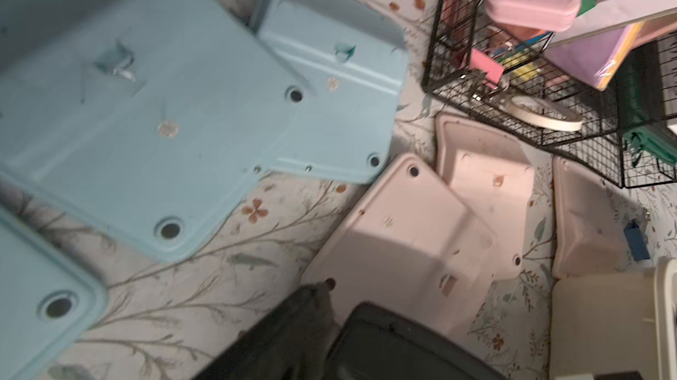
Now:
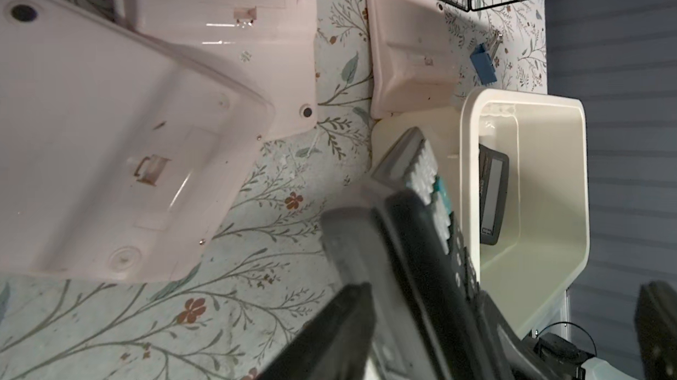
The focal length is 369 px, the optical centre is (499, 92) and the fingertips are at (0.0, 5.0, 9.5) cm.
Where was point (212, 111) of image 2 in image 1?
[482, 247]
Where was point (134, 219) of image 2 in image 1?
[433, 320]
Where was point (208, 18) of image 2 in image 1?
[481, 180]
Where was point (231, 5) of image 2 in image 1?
[493, 172]
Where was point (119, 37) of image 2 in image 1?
[445, 189]
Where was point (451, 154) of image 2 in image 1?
[645, 317]
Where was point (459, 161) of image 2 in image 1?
[656, 325]
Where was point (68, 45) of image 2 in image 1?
[426, 192]
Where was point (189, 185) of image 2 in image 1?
[462, 302]
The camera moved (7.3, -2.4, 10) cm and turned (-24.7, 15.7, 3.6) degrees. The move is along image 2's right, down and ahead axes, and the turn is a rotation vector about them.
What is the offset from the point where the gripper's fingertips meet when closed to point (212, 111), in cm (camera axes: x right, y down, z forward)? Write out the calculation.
In image 1: (482, 247)
Lens distortion: small
Corrected for the turn = (482, 247) rotated by (24.7, -15.7, -3.6) degrees = (386, 86)
Parallax in x = 386 - 212 = 174 px
Pixels from centre = 386 - 499 = -113 px
Depth = (focal length · move right - pixels from centre · move ahead) / parallax = (369 · 7.3 - (-113) · 10) / 174 = (2693.7 - (-1130)) / 174 = 3823.7 / 174 = 22.0 cm
Right of the camera = (x - centre x) · depth / focal length = (212 - 499) · 22.0 / 369 = -17.1 cm
Down from the camera = (y - centre y) · depth / focal length = (111 - 92) · 22.0 / 369 = 1.1 cm
From the fingertips = (right, down, depth) - fingertips = (-17.1, 1.1, 22.0) - (0.0, 5.0, 9.5) = (-17.1, -3.9, 12.5) cm
Is that point where the fingertips would close? no
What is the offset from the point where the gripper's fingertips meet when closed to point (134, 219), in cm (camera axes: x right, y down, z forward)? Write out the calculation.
In image 1: (433, 320)
Lens distortion: small
Corrected for the turn = (433, 320) rotated by (24.7, -15.7, -3.6) degrees = (348, 152)
Parallax in x = 348 - 134 = 214 px
Pixels from centre = 348 - 499 = -151 px
Depth = (focal length · move right - pixels from centre · move ahead) / parallax = (369 · 7.3 - (-151) · 10) / 214 = (2693.7 - (-1510)) / 214 = 4203.7 / 214 = 19.6 cm
Right of the camera ≈ -19.5 cm
Down from the camera ≈ 6.3 cm
From the fingertips = (right, down, depth) - fingertips = (-19.5, 6.3, 19.6) - (0.0, 5.0, 9.5) = (-19.5, 1.3, 10.1) cm
Is that point where the fingertips would close? no
